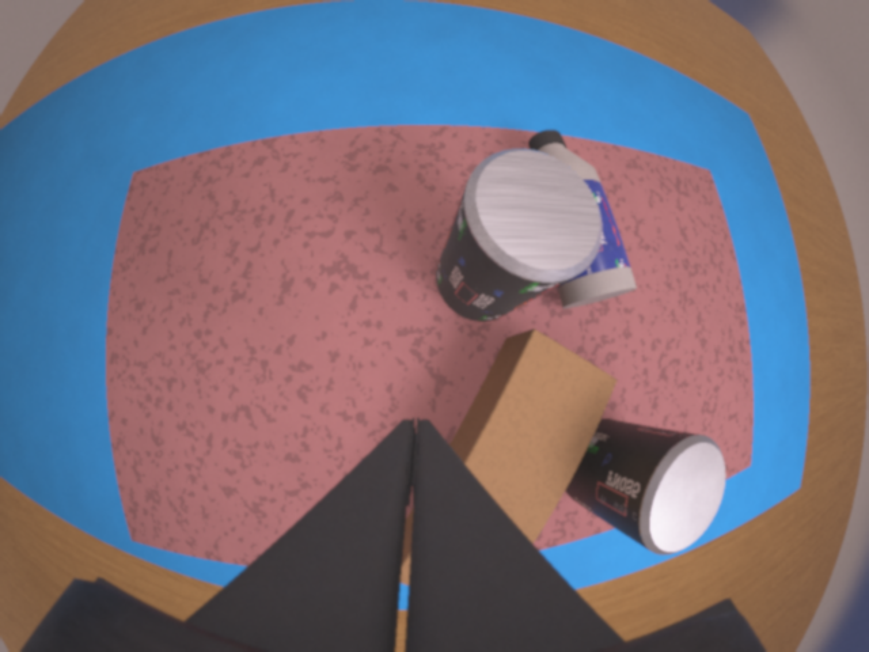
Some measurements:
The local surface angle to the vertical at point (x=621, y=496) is 0 deg.
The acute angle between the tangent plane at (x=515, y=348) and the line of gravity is 0 deg.
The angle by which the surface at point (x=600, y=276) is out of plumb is 64 deg.
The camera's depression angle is 81 deg.
